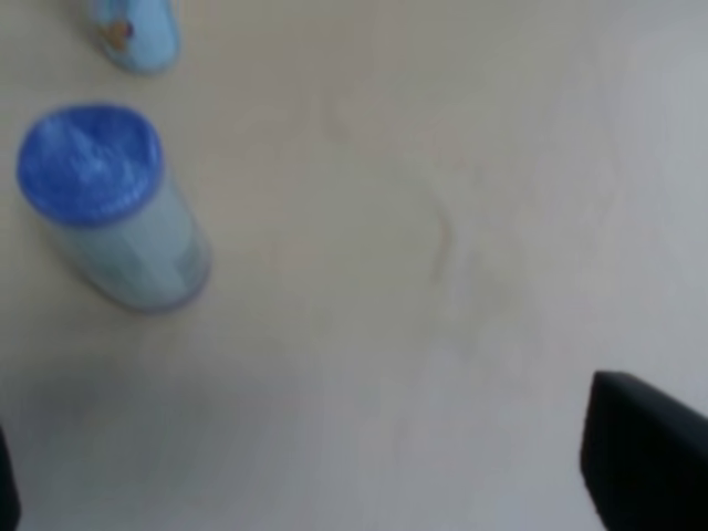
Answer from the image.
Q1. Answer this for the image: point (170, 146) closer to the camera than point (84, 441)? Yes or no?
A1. no

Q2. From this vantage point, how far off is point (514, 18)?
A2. 47.5 centimetres

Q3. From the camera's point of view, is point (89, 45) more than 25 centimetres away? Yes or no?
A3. yes

